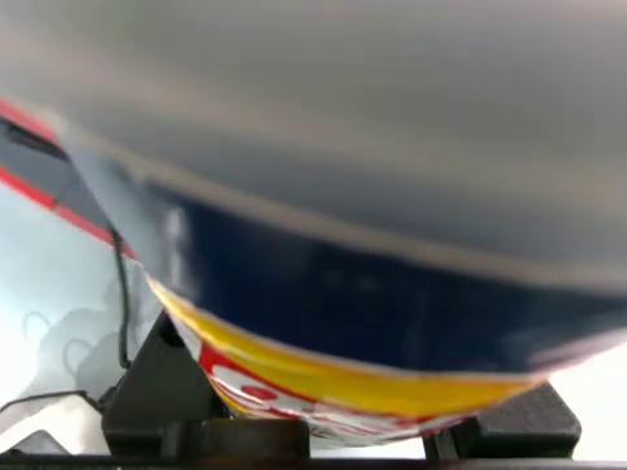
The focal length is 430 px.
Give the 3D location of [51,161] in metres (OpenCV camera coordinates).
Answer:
(-0.756, -0.213, 1.174)

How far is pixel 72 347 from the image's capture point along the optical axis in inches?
43.56

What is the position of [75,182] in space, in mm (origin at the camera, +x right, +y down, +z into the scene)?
(-674, -149, 1156)

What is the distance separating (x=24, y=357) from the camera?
1.088m

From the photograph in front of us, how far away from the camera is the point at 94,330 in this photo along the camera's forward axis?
44.27 inches

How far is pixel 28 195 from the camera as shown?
1.184 m

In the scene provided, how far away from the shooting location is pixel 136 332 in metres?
1.132

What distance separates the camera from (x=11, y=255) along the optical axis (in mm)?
1164

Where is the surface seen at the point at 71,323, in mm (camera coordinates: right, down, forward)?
(-667, 243, 1125)

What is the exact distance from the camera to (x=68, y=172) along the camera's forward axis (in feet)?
3.827

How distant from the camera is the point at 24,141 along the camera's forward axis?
117.6 cm

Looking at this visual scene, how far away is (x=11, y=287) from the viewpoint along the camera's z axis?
113.8 centimetres
